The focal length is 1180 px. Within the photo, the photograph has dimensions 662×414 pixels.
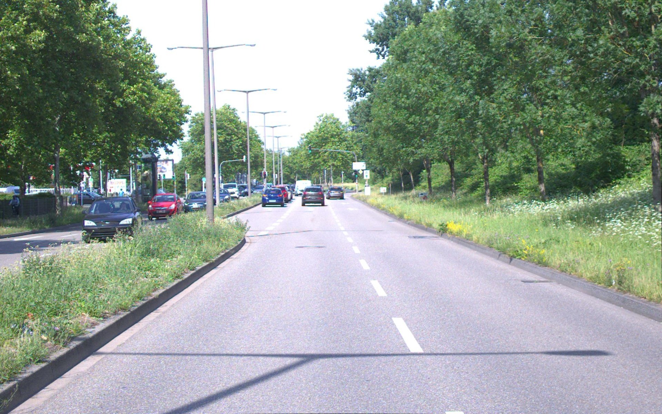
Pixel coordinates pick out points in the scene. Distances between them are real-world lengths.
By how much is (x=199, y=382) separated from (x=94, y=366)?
1299 millimetres

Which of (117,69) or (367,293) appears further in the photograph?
(117,69)

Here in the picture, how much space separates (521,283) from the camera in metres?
19.8

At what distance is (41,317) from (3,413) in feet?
14.3

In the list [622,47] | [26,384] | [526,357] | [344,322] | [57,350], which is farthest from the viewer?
[622,47]

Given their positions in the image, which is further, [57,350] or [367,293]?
[367,293]

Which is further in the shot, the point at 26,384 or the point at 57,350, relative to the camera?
the point at 57,350

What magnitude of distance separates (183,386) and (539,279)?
40.6 ft

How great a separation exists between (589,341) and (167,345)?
430 cm

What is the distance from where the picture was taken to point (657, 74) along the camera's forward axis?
2653 centimetres

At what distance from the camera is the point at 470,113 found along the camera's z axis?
45.1 meters

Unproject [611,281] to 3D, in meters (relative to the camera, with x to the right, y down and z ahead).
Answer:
(4.13, 1.13, 17.22)

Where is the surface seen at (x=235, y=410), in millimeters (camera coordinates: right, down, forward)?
(-653, 1440, 8277)

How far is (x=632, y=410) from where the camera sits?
8.33 m

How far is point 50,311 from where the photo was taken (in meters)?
11.5

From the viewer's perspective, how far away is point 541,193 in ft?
171

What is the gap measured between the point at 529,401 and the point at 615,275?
29.1ft

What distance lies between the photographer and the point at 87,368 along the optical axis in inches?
400

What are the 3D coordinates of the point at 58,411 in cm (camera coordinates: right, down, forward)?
(-189, 145, 826)

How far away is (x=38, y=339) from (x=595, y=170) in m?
41.3

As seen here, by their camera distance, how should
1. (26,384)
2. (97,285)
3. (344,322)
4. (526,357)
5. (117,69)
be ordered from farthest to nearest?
1. (117,69)
2. (97,285)
3. (344,322)
4. (526,357)
5. (26,384)

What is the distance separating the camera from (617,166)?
45.8 m

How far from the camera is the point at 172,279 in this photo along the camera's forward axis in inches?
686
